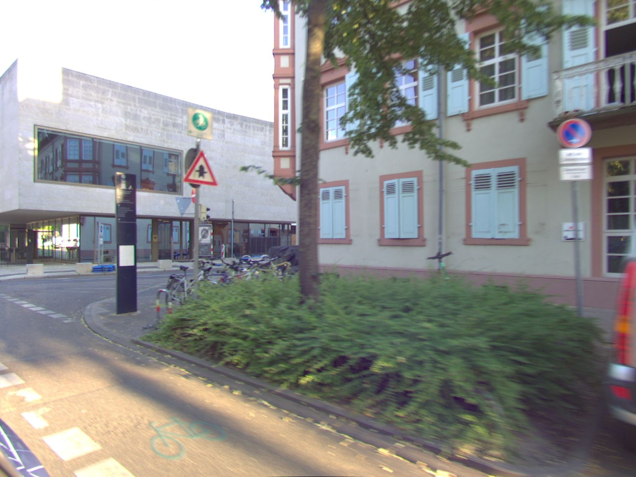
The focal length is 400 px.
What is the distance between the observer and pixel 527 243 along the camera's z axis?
29.1 ft

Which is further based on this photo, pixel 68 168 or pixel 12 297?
pixel 68 168

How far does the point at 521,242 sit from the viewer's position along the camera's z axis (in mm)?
8947

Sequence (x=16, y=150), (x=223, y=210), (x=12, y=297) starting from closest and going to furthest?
1. (x=12, y=297)
2. (x=16, y=150)
3. (x=223, y=210)

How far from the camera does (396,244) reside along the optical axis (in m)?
11.1

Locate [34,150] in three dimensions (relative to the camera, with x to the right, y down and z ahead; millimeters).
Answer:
(-14461, -4369, 20229)

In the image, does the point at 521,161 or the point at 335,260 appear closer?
the point at 521,161

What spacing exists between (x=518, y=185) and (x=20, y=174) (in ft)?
73.3

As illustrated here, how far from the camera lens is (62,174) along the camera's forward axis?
34.8 meters

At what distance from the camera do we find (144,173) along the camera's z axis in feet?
121

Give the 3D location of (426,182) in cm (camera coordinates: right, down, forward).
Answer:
(288, -143, 1049)

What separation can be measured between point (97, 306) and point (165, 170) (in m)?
32.3

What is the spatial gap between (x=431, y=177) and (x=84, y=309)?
916 cm

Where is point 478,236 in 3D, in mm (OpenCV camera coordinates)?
(3899, -57, 9588)

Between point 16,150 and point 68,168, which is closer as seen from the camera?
point 16,150

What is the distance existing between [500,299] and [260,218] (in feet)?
86.1

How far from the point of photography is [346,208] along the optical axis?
40.2 ft

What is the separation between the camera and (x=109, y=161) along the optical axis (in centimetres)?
3443

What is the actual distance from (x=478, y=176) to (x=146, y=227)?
3902 centimetres

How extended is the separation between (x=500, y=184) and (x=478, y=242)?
1423 millimetres

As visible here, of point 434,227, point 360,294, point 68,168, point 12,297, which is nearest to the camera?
point 360,294

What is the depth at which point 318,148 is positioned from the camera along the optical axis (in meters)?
5.37

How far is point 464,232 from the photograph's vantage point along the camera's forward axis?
32.3 feet
